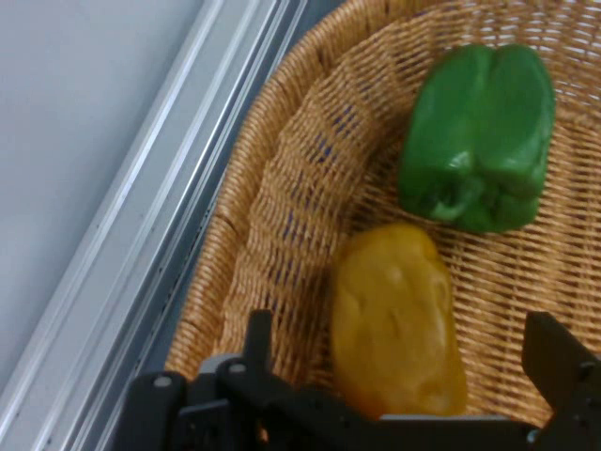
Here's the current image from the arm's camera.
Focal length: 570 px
Prompt: Which way does the green pepper at 479,141 travel if it's shoved outward, away from the photo's middle, right or left?
Response: right

Prompt: For the quickest grab of the yellow pepper at 395,319, should the gripper parked at the left or right edge of the picture be used?
Response: right

